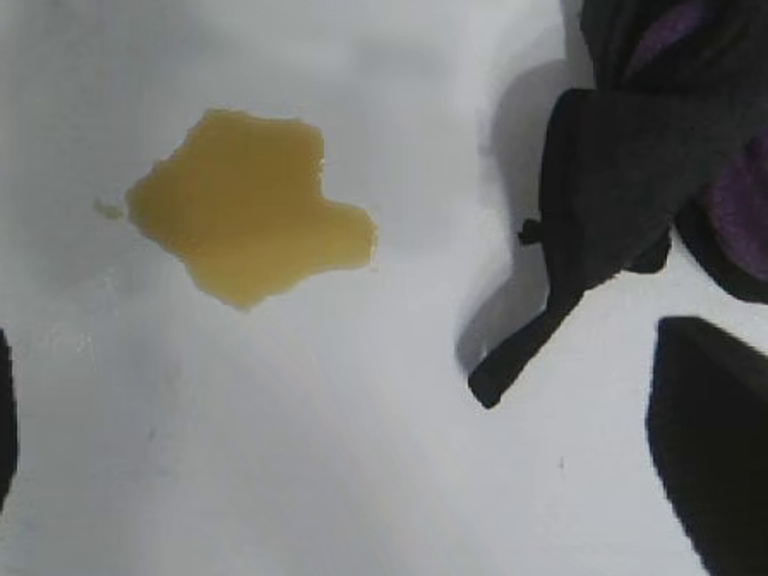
The span of the stain from edge to edge is 59 millimeters.
The distance between the lens and the stain is 270 millimeters.
From the look of it, the black rag is 196 millimeters from the camera.
